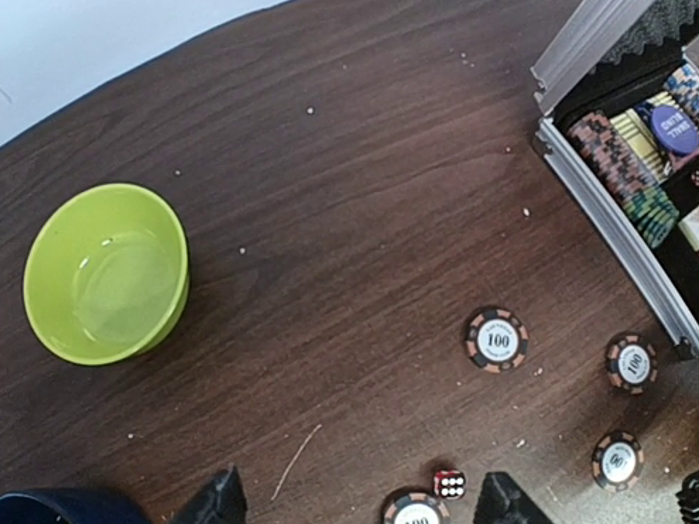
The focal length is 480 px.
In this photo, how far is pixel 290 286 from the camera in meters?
0.30

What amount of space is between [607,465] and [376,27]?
391mm

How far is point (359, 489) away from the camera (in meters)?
0.26

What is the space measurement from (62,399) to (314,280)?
7.64 inches

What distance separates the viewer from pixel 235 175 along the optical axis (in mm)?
333

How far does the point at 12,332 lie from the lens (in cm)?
29.1

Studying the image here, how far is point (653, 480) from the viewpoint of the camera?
25.6 centimetres

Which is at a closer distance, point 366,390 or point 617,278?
point 366,390

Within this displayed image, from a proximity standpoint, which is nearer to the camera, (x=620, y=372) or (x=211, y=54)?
(x=620, y=372)

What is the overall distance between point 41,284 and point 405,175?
25.8 cm

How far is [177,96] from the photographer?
1.183ft

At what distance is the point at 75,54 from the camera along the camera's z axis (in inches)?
13.21

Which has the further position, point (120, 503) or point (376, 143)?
point (376, 143)

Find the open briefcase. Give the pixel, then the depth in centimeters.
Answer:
(605, 221), 30.5 centimeters

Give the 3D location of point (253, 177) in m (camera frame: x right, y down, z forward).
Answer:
(-0.069, -0.060, 0.333)

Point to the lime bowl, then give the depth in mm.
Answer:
(45, 329), 246 mm

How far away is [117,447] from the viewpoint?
267 mm

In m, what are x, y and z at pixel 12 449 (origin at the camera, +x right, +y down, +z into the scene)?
(-0.239, 0.134, 0.262)

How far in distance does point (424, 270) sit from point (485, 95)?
6.37 inches
